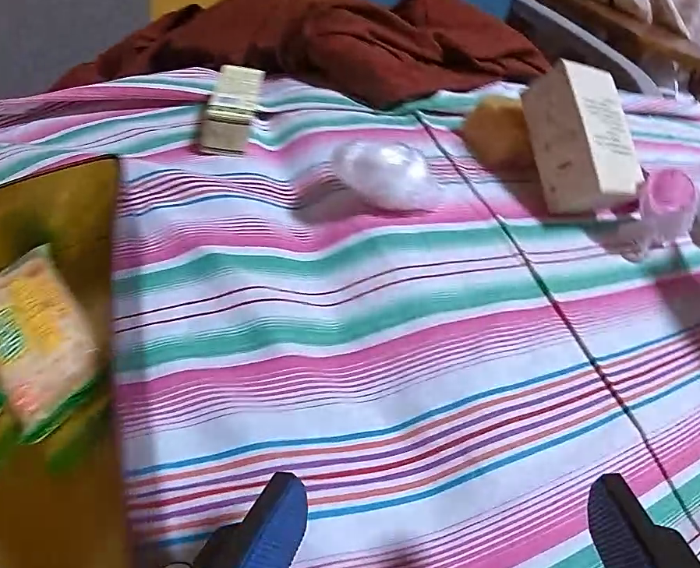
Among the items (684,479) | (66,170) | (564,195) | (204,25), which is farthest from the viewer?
(204,25)

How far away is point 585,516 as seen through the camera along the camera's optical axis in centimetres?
15.7

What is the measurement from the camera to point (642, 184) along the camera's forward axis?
26.0 centimetres

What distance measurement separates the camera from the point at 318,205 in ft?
0.918

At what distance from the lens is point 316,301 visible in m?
0.230

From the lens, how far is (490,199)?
29.7 centimetres

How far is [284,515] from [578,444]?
5.55 inches

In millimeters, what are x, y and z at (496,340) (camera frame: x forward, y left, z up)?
(215, -68, -26)

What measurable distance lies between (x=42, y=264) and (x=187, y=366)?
0.323 feet

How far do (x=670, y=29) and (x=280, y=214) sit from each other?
56.96 inches

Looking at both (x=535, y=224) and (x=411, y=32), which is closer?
(x=535, y=224)

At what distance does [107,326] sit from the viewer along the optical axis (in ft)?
0.679

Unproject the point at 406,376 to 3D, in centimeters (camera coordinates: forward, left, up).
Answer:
(20.1, -2.4, -4.0)

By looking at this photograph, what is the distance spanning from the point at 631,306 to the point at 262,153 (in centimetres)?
25.6

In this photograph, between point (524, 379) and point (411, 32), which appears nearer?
point (524, 379)

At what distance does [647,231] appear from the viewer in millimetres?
264

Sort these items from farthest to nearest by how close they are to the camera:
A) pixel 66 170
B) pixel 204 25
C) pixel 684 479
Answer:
pixel 204 25 → pixel 66 170 → pixel 684 479

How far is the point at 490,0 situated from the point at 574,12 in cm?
25.8

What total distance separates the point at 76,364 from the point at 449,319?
0.553 ft

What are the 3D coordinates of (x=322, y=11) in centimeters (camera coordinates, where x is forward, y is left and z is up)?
(34.6, 3.2, 22.2)

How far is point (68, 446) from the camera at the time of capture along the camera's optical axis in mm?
168

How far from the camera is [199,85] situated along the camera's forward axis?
0.347 m
